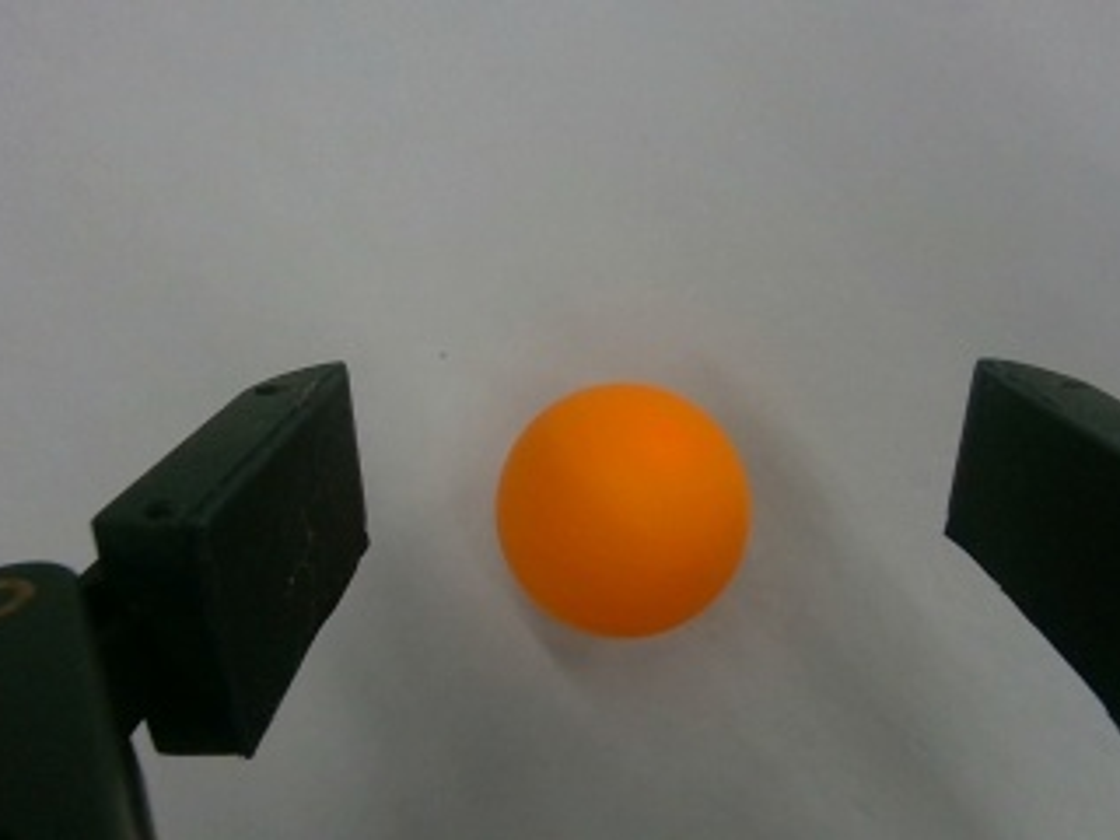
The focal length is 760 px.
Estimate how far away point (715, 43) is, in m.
0.162
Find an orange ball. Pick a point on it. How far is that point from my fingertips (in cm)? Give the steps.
Where the fingertips would meet: pixel (664, 464), depth ≈ 11.2 cm
Orange ball: pixel (624, 488), depth ≈ 11.0 cm
Ahead = object depth − fingertip depth = 11.0 − 11.2 = -0.2 cm
Right of the fingertips ≈ -0.6 cm
Down from the fingertips ≈ 0.3 cm
Distance = √(ahead² + right² + down²) = √((-0.2)² + (-0.6)² + 0.3²) = 0.7 cm
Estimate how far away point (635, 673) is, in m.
0.140
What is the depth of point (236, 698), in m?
0.070
